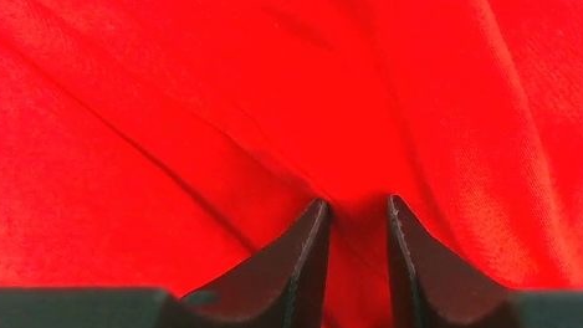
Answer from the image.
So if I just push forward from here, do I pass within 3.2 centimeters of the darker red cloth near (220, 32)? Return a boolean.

False

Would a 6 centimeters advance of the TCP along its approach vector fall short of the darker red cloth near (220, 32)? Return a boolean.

False

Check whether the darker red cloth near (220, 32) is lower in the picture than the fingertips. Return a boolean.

False

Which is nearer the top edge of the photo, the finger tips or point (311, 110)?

Point (311, 110)

